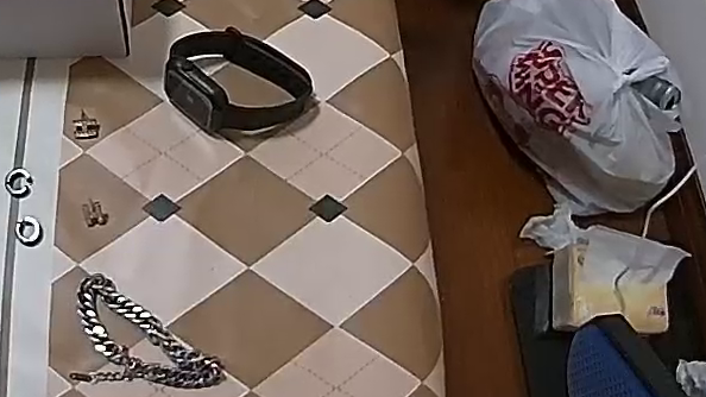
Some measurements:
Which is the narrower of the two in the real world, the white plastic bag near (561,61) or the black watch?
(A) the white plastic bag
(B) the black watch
B
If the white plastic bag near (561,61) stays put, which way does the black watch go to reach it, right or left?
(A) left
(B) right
B
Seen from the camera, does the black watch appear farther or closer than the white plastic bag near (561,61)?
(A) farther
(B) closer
B
